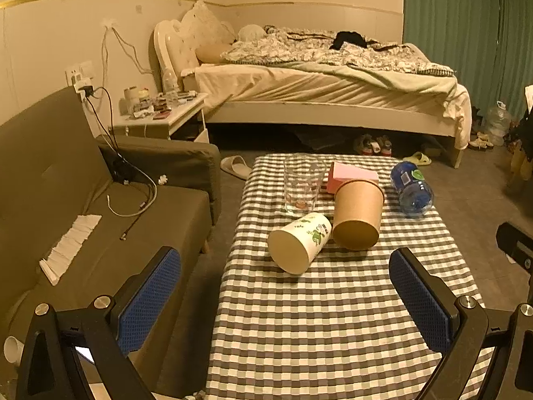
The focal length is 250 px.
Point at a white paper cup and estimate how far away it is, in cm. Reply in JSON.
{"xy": [299, 241], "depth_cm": 31.7}
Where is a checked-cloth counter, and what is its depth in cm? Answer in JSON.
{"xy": [327, 325], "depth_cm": 27.4}
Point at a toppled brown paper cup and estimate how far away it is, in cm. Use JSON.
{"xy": [358, 214], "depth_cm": 34.9}
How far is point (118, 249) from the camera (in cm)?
59.8
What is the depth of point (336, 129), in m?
1.799
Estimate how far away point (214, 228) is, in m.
1.105
